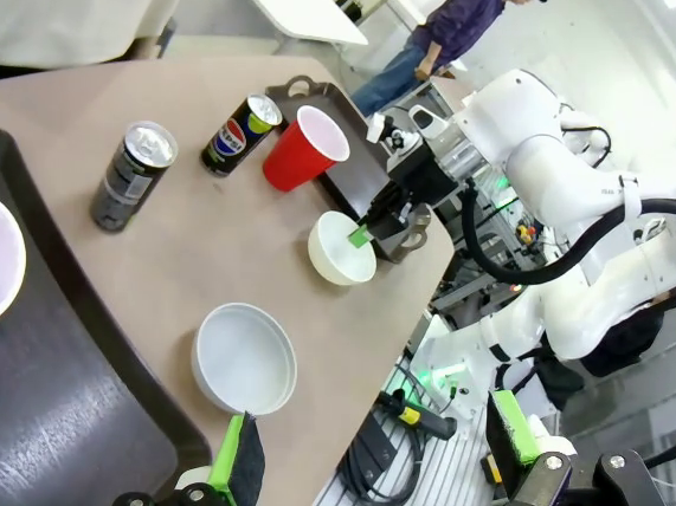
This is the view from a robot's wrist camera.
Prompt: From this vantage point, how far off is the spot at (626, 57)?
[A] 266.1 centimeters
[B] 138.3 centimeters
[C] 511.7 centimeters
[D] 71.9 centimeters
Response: A

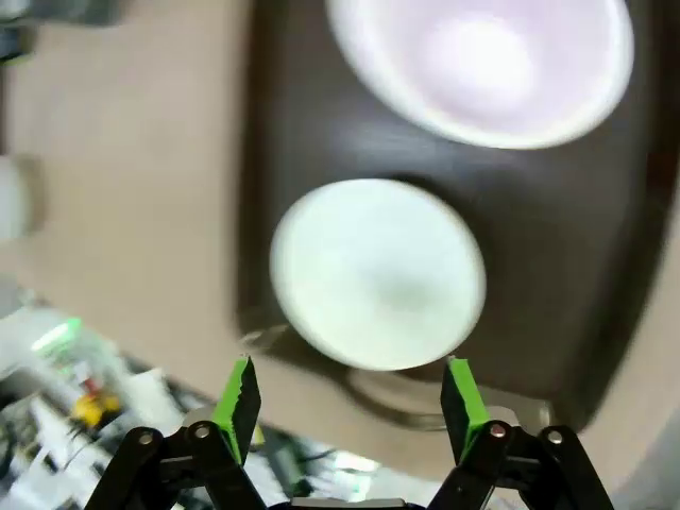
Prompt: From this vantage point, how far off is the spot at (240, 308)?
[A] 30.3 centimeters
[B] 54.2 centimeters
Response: A

